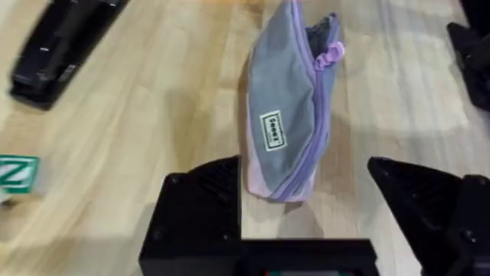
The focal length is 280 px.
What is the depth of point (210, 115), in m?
0.316
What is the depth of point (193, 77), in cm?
33.1
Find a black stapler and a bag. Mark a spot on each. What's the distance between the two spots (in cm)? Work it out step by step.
Black stapler: pixel (75, 21), depth ≈ 26.9 cm
Bag: pixel (292, 77), depth ≈ 26.4 cm
Gap across the image ≈ 21.5 cm
Depth gap = 26.9 − 26.4 = 0.5 cm
Straight-line distance = √(gap across the image² + depth gap²) = √(21.5² + 0.5²) = 21.5 cm
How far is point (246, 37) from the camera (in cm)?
38.4
